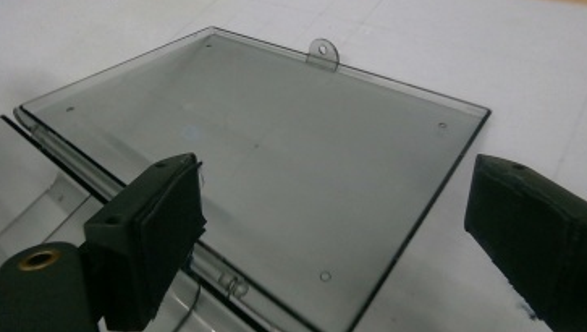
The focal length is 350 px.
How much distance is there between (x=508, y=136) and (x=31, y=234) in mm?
231

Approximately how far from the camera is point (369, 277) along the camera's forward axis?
12.9 cm

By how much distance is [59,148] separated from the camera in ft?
0.478

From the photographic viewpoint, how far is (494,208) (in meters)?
0.081

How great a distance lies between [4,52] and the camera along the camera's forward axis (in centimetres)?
29.8

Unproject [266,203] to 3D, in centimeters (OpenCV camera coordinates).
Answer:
(-1.2, 1.7, 15.7)

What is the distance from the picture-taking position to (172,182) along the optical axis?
0.273 ft

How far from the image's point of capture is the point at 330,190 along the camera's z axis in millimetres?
153

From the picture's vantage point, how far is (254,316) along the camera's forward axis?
132 millimetres

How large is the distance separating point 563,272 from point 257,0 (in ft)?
0.809

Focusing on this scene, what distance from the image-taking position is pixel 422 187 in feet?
0.471

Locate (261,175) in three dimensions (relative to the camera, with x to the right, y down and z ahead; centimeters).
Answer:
(-1.5, 0.5, 16.6)

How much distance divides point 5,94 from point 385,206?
283 mm

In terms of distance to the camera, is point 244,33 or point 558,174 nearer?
point 558,174

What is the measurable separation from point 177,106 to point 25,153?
10.0cm

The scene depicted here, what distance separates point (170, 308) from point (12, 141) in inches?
6.77

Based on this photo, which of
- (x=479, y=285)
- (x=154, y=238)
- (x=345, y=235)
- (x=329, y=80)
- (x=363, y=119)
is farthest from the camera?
(x=329, y=80)

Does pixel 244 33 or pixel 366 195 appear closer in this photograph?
pixel 366 195

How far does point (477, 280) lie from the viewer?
12.0cm

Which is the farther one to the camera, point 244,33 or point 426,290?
point 244,33

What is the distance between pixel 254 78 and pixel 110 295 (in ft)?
0.521

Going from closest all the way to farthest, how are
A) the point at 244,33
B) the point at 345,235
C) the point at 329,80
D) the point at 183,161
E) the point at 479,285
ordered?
the point at 183,161 → the point at 479,285 → the point at 345,235 → the point at 329,80 → the point at 244,33

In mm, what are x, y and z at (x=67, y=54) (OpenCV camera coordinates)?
(-173, -86, 273)
